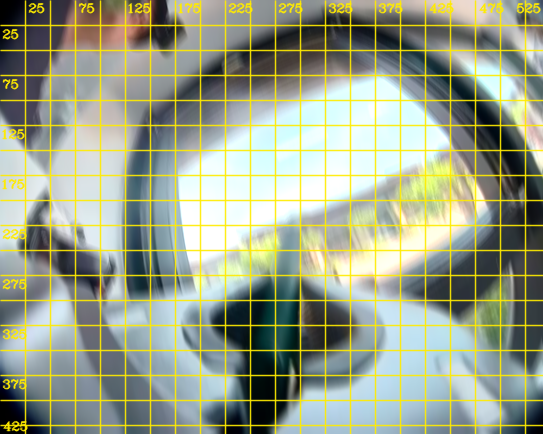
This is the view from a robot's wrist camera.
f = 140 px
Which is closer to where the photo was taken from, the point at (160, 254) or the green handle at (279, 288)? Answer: the green handle at (279, 288)
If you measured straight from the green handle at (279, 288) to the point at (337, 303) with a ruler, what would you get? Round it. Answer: approx. 2 inches
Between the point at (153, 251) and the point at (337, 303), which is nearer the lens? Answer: the point at (337, 303)
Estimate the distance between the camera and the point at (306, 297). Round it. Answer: approx. 4 inches
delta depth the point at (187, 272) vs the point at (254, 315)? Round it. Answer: approx. 12 inches
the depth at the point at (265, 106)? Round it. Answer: approx. 17 inches
